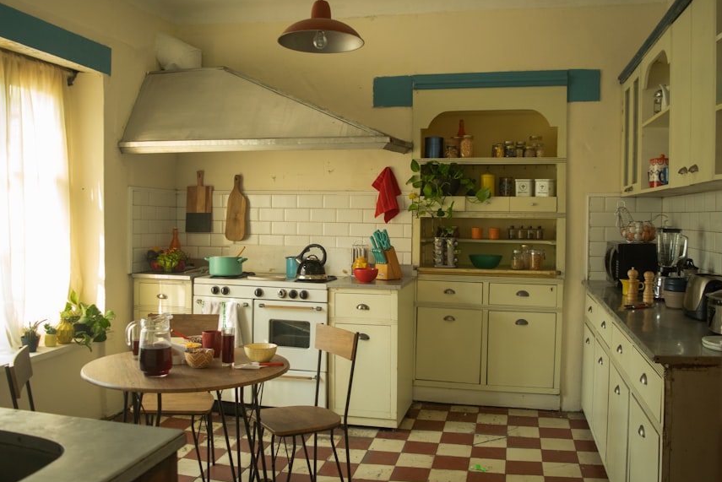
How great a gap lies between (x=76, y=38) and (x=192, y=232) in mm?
1833

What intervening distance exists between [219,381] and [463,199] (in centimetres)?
283

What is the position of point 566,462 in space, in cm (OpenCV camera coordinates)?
(121, 131, 391)

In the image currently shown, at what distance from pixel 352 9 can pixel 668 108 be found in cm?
260

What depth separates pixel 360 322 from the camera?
448 centimetres

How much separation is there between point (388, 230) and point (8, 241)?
8.55 feet

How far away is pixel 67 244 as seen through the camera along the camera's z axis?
174 inches

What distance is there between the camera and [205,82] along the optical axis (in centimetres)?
484

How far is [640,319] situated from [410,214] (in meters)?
2.23

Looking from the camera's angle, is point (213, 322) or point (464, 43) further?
point (464, 43)

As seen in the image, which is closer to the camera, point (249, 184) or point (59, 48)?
point (59, 48)

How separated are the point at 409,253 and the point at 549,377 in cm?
138

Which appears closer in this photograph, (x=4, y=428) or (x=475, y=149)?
(x=4, y=428)

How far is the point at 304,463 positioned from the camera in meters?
3.85

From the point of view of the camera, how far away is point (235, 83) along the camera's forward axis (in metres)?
4.77

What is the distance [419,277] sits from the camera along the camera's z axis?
16.4 ft

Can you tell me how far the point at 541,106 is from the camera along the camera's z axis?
16.0 ft

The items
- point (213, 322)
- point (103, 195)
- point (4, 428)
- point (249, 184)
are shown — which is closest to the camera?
point (4, 428)

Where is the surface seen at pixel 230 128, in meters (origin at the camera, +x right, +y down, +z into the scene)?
(-0.91, -0.78, 4.61)

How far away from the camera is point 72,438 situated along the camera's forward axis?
1.57 meters

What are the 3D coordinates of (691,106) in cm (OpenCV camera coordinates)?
(152, -62, 307)

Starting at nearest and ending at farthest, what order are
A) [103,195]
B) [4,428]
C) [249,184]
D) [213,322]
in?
[4,428], [213,322], [103,195], [249,184]

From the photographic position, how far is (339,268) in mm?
5224
